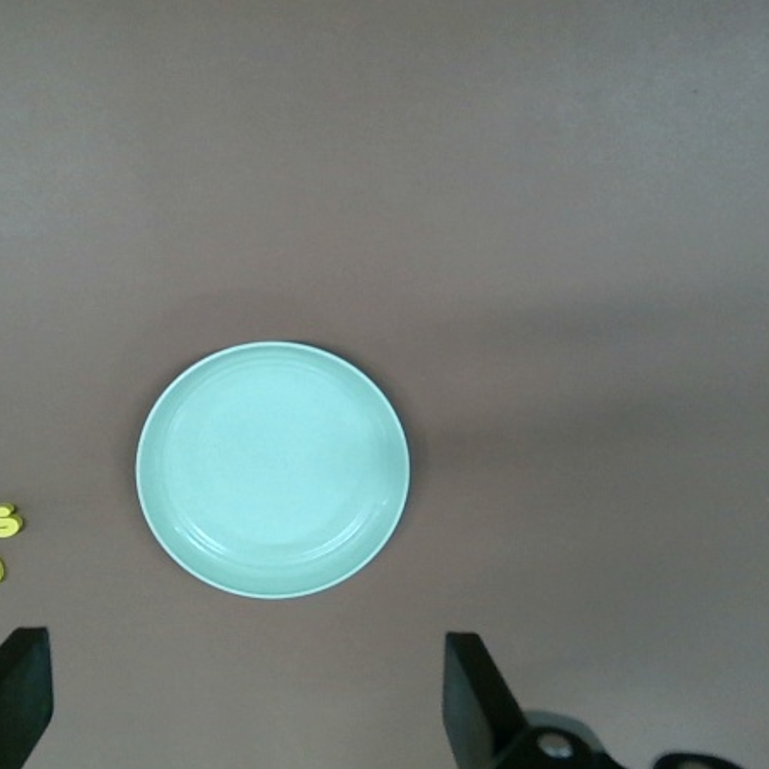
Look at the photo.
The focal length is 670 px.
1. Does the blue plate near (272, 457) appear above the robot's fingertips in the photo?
yes
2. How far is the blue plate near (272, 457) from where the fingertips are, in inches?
approximately 13.4 inches
